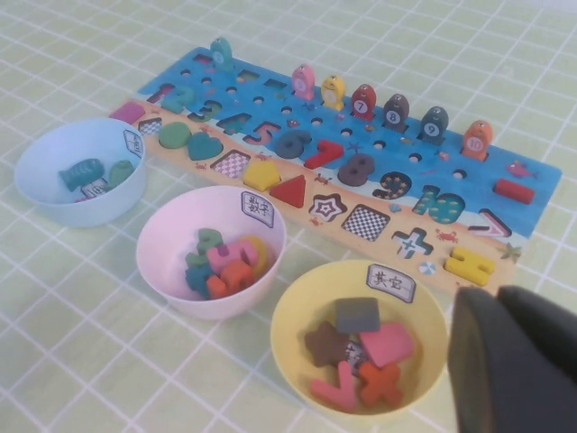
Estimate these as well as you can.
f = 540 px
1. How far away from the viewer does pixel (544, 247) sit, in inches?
about 18.0in
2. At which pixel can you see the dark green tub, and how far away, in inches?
This image doesn't seem to have a dark green tub in it.
